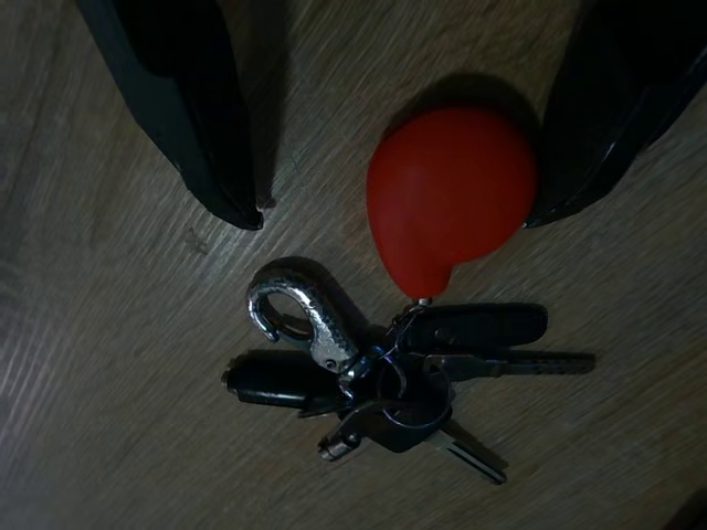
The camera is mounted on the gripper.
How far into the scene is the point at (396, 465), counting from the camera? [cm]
16.9 centimetres
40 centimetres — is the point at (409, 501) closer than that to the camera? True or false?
true
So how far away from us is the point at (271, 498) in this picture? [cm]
18.6 centimetres
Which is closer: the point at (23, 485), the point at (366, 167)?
the point at (366, 167)
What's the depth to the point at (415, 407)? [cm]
13.7 centimetres
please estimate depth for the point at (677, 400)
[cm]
14.4 centimetres
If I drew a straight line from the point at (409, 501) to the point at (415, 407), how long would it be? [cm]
6.9 centimetres
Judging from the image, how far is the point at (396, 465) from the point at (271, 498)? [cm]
5.9 centimetres
